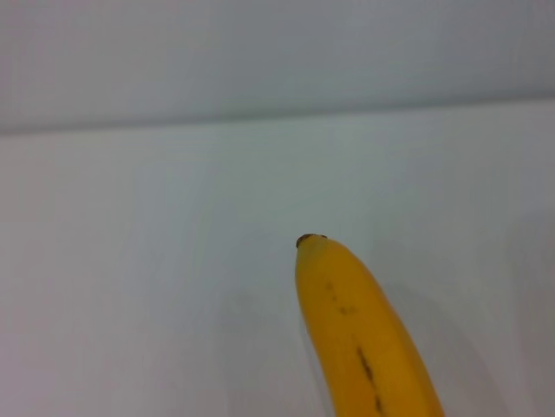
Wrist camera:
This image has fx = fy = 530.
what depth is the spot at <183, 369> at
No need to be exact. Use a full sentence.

The spot at <183, 369> has a depth from the camera of 0.29 m.

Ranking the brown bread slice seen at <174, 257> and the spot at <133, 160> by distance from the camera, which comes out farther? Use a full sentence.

I'd need a view that shows the brown bread slice, and this one doesn't.

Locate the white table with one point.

<139, 260>

